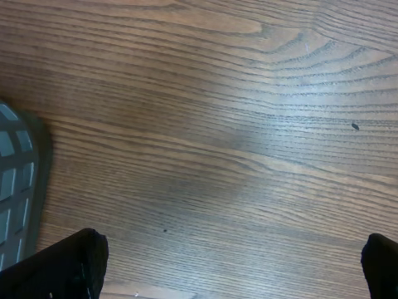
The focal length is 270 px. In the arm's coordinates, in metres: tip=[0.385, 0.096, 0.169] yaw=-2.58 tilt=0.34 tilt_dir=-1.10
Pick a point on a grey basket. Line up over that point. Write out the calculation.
Grey basket: pixel (1, 195)
Spot straight below the gripper: (226, 163)
Offset right in the image ≈ -0.156 m
Offset up in the image ≈ -0.011 m
Image right, in the arm's axes = (cos(yaw), sin(yaw)) = (cos(-2.58), sin(-2.58)) = (-0.846, -0.533)
Image up, in the arm's axes = (-sin(yaw), cos(yaw)) = (0.533, -0.846)
Move = offset right × image right + offset up × image up = -0.156 × (-0.846, -0.533) + (-0.011) × (0.533, -0.846) = (0.126, 0.092) m
Target = tip + move = (0.385, 0.096) + (0.126, 0.092) = (0.511, 0.188) m
Length of the move = √(0.126² + 0.092²) = 0.156 m
Lined up before moving (within 0.02 m)? 0.156 ≥ 0.02, so no
